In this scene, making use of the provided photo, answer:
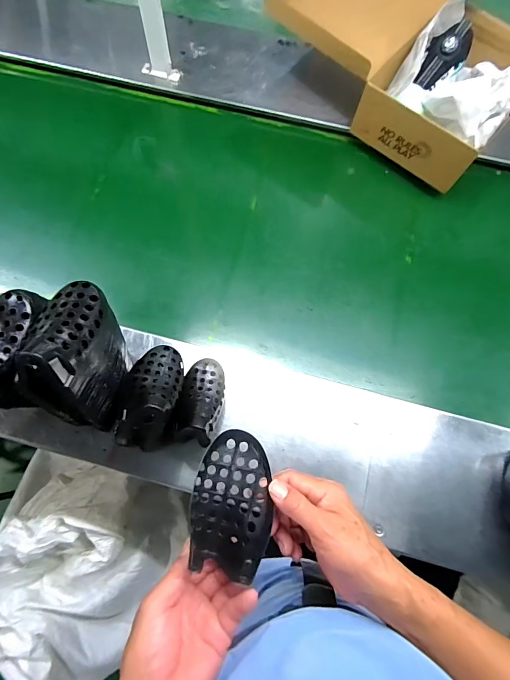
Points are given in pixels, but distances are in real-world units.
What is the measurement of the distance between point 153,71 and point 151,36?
0.259 ft

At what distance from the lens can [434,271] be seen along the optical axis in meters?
0.760

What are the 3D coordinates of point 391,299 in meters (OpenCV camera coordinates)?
(0.268, -0.083, 0.732)

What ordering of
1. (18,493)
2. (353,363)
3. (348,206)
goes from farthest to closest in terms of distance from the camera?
(18,493) → (348,206) → (353,363)

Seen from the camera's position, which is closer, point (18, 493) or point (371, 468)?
point (371, 468)

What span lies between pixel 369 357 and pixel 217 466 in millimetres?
414

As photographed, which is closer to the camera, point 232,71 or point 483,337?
point 483,337

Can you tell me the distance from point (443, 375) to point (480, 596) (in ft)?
2.613

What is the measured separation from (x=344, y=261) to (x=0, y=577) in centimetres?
112.8

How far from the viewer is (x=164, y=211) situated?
2.508 feet

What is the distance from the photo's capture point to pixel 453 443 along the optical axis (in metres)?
0.635

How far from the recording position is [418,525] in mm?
598

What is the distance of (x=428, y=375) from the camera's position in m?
0.718

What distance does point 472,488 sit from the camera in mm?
616

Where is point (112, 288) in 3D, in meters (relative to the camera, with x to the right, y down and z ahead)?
(-0.285, -0.105, 0.710)

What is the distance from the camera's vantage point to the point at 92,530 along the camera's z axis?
2.767 ft

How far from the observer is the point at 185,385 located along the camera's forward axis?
1.811ft

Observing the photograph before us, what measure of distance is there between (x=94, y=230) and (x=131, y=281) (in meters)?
0.146

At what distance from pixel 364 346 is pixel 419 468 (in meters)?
0.226

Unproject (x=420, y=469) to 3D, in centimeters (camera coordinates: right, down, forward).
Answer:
(27.2, 21.1, 62.0)

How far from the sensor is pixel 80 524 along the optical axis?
0.840 m

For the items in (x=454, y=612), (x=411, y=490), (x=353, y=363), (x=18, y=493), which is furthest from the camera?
(x=18, y=493)

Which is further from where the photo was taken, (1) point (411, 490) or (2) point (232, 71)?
(2) point (232, 71)
